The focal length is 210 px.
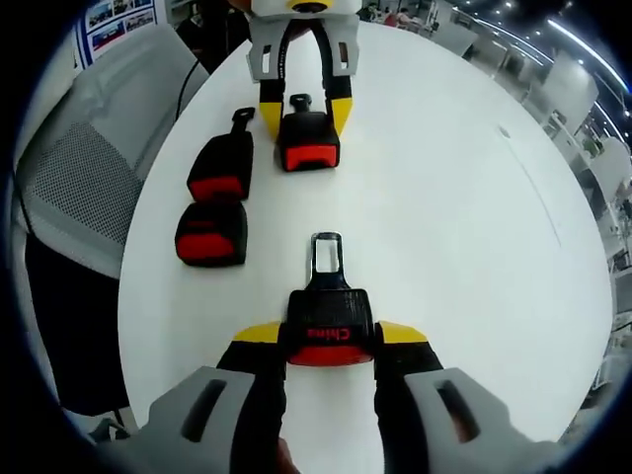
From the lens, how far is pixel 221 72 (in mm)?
311

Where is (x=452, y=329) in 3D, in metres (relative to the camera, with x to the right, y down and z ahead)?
(0.104, 0.072, 0.132)

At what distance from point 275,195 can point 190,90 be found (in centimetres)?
34.0

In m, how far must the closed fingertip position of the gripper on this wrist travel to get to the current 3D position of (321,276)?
0.039

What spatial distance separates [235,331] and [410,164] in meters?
0.228

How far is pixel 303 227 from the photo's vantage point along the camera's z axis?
162 millimetres

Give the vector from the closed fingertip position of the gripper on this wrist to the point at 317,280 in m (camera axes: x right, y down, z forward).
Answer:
(-0.007, -0.033, 0.013)

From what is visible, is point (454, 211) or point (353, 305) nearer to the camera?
point (353, 305)

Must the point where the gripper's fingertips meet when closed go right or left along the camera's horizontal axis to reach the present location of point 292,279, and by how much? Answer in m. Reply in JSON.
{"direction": "left", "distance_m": 0.024}

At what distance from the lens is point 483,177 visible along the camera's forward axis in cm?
21.6

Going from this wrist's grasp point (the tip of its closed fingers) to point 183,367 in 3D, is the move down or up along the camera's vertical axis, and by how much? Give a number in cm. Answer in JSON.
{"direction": "down", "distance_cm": 3.2}

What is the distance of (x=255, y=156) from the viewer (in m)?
0.194

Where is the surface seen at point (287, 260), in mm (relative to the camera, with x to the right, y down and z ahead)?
(-24, 16, 149)

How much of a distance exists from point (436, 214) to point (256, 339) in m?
0.182

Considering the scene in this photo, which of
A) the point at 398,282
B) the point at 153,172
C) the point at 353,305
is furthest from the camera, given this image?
the point at 153,172

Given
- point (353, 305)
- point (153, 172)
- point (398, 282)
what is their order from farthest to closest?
1. point (153, 172)
2. point (398, 282)
3. point (353, 305)

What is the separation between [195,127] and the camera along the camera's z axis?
220 millimetres

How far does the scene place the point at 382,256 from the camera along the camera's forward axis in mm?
156

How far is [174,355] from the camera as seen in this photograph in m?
0.108

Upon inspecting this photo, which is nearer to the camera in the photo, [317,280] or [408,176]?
[317,280]

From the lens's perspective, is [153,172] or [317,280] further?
[153,172]

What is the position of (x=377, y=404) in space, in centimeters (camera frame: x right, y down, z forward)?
(2.4, 7.1, 6.6)

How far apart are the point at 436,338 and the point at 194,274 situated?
19.2 centimetres

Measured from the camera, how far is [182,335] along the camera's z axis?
0.382 feet

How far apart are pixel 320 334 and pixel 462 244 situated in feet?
0.508

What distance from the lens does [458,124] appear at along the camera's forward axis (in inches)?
10.36

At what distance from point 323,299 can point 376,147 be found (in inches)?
6.91
